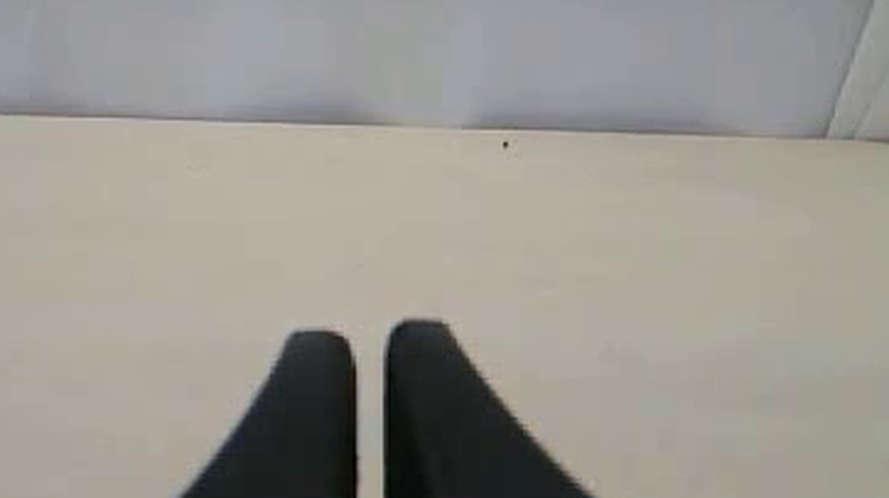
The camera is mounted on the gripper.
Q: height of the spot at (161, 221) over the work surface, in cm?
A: Approx. 0.0 cm
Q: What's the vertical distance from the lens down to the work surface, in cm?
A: Approx. 29.6 cm
